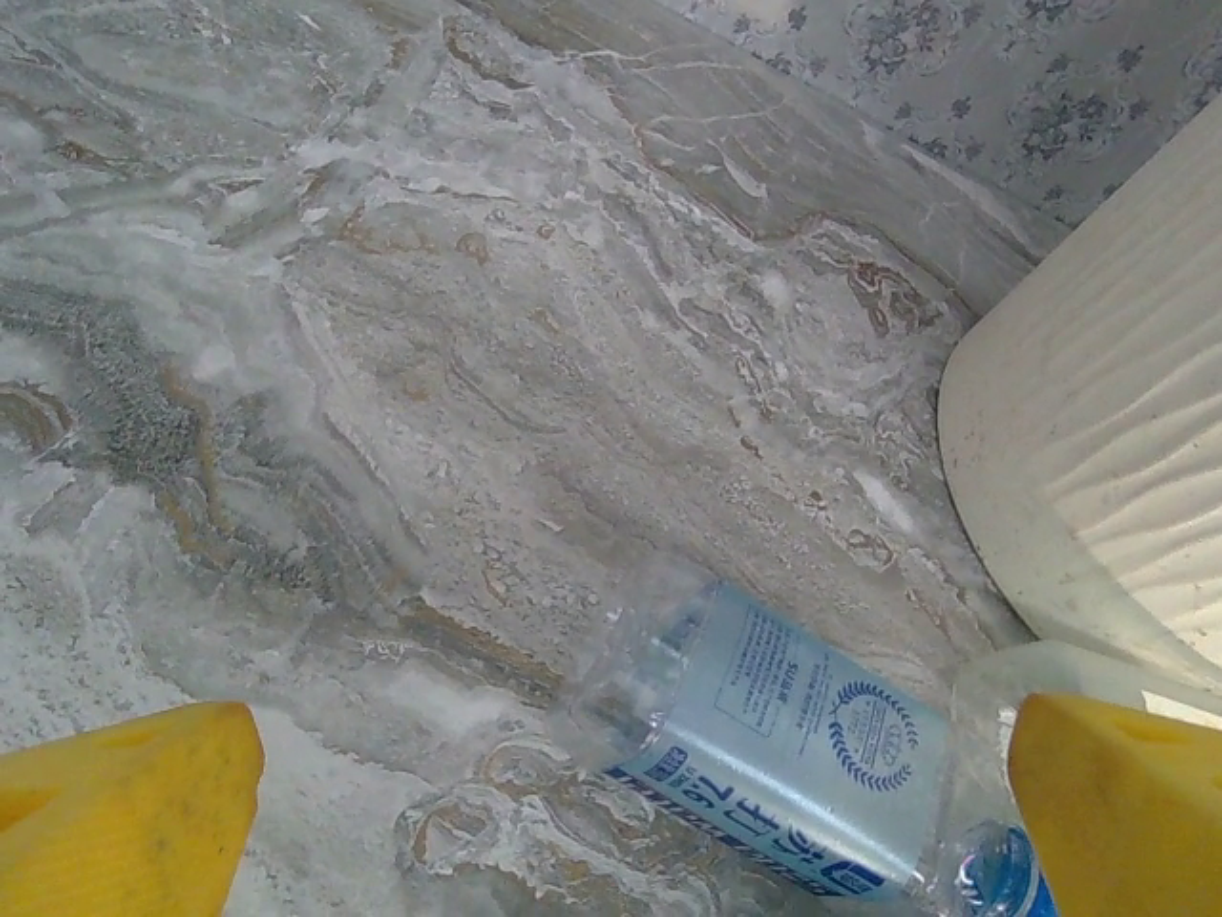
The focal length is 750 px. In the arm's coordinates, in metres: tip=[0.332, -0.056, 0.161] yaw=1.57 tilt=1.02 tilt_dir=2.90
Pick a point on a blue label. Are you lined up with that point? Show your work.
Blue label: pixel (787, 749)
Where the gripper would land if lowered straight down: (452, 824)
Error right in the picture ≈ 0.075 m
Error up in the picture ≈ 0.016 m
Picture right, in the arm's axes = (cos(yaw), sin(yaw)) = (cos(1.57), sin(1.57)) = (0.001, 1.000)
Picture up, in the arm's axes = (-sin(yaw), cos(yaw)) = (-1.000, 0.001)
Move = error right × picture right + error up × picture up = 0.075 × (0.001, 1.000) + 0.016 × (-1.000, 0.001) = (-0.016, 0.075) m
New position = tip + move = (0.332, -0.056) + (-0.016, 0.075) = (0.316, 0.019) m
Distance to move = √((-0.016)² + 0.075²) = 0.077 m
Lined up (within 0.02 m)? 0.077 ≥ 0.02, so no
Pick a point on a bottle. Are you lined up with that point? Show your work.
Bottle: pixel (707, 705)
Where the gripper would land if lowered straight down: (452, 824)
Error right in the picture ≈ 0.053 m
Error up in the picture ≈ 0.025 m
Picture right, in the arm's axes = (cos(yaw), sin(yaw)) = (cos(1.57), sin(1.57)) = (0.001, 1.000)
Picture up, in the arm's axes = (-sin(yaw), cos(yaw)) = (-1.000, 0.001)
Move = error right × picture right + error up × picture up = 0.053 × (0.001, 1.000) + 0.025 × (-1.000, 0.001) = (-0.025, 0.053) m
New position = tip + move = (0.332, -0.056) + (-0.025, 0.053) = (0.307, -0.003) m
Distance to move = √((-0.025)² + 0.053²) = 0.059 m
Lined up (within 0.02 m)? 0.059 ≥ 0.02, so no
